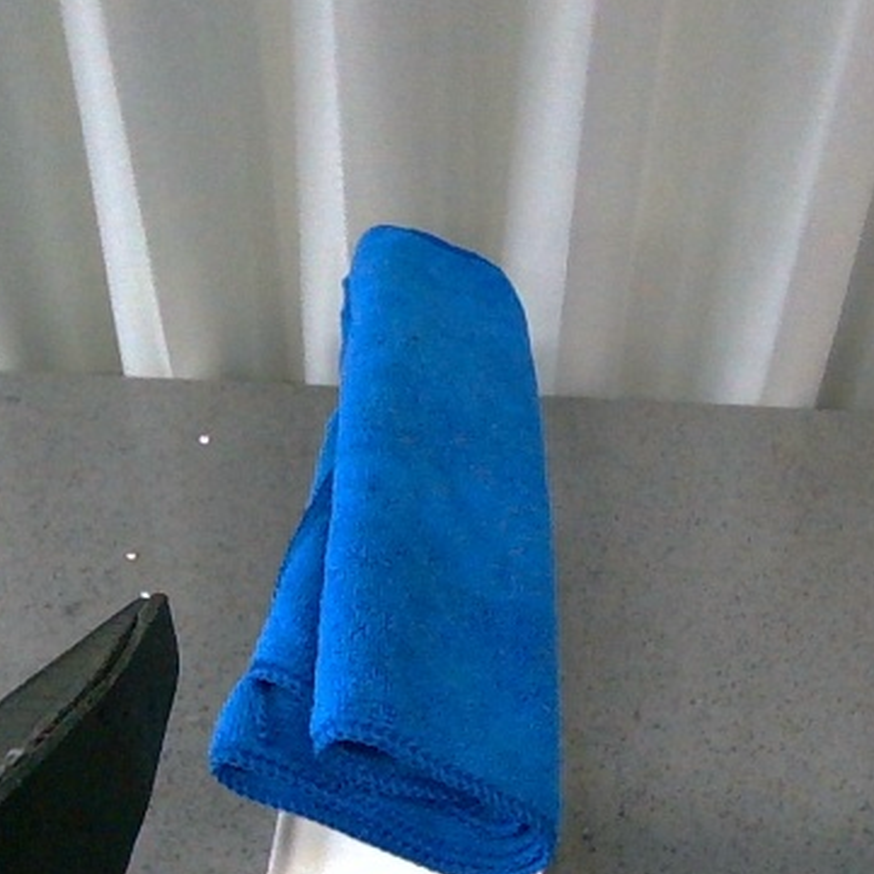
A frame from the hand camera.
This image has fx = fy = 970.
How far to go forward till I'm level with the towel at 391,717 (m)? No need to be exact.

0.12

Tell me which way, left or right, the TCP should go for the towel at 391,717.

left

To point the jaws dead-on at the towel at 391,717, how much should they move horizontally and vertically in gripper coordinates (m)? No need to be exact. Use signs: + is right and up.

[-0.03, -0.13]

